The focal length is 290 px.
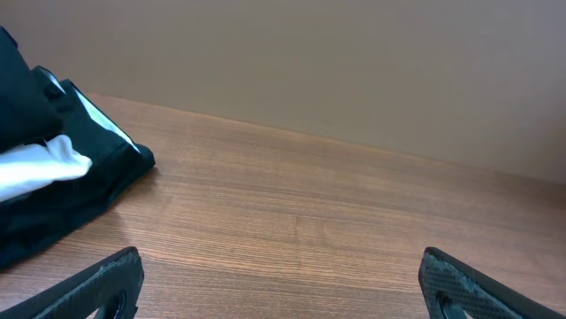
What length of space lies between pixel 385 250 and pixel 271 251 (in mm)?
155

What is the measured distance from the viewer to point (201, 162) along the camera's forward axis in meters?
0.45

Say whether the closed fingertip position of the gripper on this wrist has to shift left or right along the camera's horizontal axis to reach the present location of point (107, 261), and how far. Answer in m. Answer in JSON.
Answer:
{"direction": "left", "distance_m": 0.048}

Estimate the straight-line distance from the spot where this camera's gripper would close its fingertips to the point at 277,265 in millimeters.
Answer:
231

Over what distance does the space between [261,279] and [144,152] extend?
21.7 centimetres

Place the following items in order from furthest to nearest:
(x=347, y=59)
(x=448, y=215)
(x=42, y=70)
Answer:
1. (x=347, y=59)
2. (x=448, y=215)
3. (x=42, y=70)

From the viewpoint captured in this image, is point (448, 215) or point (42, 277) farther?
point (448, 215)

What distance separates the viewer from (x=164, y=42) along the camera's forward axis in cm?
51.4

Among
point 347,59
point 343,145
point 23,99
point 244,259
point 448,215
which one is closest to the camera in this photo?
point 23,99

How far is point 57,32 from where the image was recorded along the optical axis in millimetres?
497

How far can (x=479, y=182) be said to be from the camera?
0.63m

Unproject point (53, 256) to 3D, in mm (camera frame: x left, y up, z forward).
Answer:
(211, -88, 260)

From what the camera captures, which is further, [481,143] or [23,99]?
[481,143]

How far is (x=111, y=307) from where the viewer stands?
8.2 cm

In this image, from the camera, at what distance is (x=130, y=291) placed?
0.288 ft

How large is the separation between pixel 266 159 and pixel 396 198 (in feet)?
0.77

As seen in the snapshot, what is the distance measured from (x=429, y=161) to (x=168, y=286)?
0.61m

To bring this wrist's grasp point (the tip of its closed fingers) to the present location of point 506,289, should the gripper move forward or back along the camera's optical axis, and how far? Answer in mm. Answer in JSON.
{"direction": "back", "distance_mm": 29}

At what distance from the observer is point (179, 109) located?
58.5 cm

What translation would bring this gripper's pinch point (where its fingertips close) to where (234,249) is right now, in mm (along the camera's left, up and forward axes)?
(53, -65, 222)

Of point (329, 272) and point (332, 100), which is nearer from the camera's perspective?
point (329, 272)

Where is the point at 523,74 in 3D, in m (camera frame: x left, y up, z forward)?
(-0.493, 0.176, 0.584)

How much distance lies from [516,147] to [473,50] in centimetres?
29.5

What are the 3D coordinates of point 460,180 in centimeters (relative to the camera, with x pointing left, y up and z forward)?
(-38.3, -4.3, 61.9)

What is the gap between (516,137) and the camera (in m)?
0.67

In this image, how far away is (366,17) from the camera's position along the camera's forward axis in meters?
0.51

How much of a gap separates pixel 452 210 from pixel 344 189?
0.657 ft
